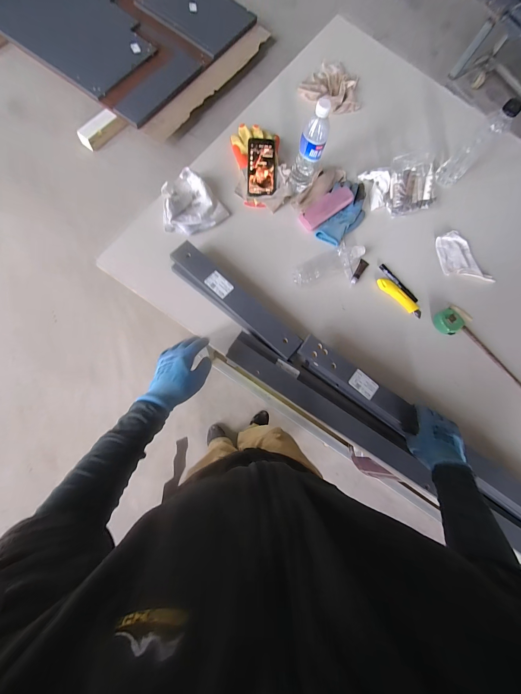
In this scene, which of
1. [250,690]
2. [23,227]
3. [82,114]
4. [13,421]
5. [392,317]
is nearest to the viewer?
[250,690]

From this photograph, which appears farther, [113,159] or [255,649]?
[113,159]

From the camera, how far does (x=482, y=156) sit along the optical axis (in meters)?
0.812

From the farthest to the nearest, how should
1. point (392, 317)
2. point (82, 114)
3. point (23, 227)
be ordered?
1. point (82, 114)
2. point (23, 227)
3. point (392, 317)

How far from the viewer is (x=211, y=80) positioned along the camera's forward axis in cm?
177.7

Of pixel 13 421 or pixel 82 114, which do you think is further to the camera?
pixel 82 114

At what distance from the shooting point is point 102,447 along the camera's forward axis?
38.9 cm

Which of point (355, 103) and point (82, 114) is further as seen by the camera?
point (82, 114)

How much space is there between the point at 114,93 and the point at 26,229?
3.218 ft

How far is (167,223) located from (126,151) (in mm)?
1350

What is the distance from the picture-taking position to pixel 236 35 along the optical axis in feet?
6.480

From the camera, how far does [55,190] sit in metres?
1.584

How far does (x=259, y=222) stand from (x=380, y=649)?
2.647 ft

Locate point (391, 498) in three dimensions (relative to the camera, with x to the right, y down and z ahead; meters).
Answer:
(0.688, 0.795, 1.441)

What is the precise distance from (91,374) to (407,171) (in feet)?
5.121

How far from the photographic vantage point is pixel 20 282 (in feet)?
4.741

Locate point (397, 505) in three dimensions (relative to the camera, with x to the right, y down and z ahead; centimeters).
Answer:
(71.3, 82.8, 142.7)

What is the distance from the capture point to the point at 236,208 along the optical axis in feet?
2.477

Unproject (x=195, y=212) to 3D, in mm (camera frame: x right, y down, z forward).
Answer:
(-173, -358, 730)

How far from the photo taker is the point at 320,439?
1408mm

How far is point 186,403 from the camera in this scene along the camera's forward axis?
52.22 inches

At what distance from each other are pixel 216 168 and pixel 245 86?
164.2 centimetres

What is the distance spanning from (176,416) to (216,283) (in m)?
0.898
